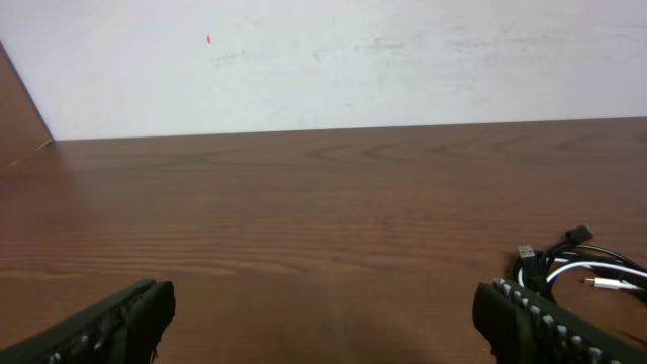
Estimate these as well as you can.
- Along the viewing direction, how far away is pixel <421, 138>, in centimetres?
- 56.9 cm
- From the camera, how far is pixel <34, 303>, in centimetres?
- 30.7 cm
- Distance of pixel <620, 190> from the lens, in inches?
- 16.2 in
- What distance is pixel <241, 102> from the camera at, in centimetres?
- 59.7 cm
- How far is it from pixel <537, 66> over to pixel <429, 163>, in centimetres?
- 27.6 cm
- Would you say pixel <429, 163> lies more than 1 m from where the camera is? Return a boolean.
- false
